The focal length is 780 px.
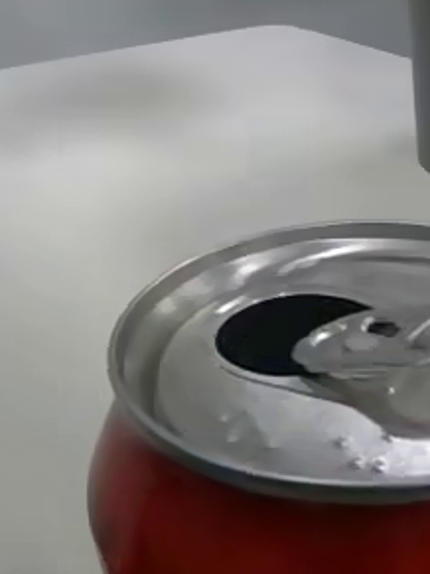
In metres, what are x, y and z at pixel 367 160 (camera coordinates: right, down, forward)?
(0.105, -0.085, 0.538)

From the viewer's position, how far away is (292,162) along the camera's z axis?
547 millimetres

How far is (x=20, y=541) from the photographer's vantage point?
23.3 centimetres

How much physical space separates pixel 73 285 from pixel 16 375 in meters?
0.080

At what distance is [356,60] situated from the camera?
829 mm

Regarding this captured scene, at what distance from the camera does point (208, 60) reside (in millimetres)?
858

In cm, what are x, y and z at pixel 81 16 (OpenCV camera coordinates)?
(-24.0, -48.9, 149.7)

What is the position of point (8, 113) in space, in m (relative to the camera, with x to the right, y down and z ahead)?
(-0.173, -0.145, 0.691)

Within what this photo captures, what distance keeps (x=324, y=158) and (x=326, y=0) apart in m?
1.259

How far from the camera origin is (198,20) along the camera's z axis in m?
1.596

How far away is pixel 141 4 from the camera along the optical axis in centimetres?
153.5

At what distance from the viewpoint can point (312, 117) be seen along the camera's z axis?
0.641m

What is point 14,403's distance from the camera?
0.985 ft

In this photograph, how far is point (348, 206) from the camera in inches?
18.42
